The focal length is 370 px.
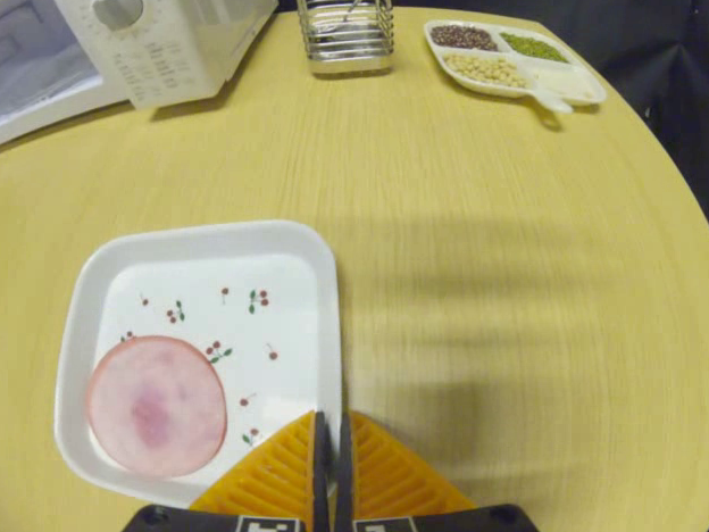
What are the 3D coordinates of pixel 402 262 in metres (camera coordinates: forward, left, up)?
(0.179, -0.024, 0.002)

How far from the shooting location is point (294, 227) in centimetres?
17.2

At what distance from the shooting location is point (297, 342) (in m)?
0.159

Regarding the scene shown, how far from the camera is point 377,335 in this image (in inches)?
6.35

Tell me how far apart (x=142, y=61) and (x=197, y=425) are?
0.283m

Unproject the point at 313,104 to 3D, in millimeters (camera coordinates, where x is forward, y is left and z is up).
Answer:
(251, 29, 141)

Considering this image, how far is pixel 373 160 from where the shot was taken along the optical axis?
216mm

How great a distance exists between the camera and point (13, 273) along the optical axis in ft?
0.631

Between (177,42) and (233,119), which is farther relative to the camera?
(233,119)

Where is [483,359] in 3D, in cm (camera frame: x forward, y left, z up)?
(15.2, -5.9, -4.7)

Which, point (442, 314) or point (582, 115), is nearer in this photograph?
point (442, 314)

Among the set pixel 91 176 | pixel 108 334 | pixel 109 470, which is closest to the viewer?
pixel 109 470

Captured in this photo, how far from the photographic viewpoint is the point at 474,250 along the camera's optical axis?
18.0 cm

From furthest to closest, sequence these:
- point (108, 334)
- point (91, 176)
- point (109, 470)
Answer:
point (91, 176) > point (108, 334) > point (109, 470)

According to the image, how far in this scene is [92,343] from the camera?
0.158m

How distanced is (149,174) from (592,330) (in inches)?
11.91

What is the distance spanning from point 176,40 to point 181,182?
12.5cm

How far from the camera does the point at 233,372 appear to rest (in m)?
0.152

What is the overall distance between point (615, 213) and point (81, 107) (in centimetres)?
47.4

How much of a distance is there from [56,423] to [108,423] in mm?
33

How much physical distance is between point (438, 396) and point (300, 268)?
9.4 centimetres

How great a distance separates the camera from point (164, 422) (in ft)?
0.447

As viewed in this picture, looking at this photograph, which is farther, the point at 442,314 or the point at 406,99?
the point at 406,99
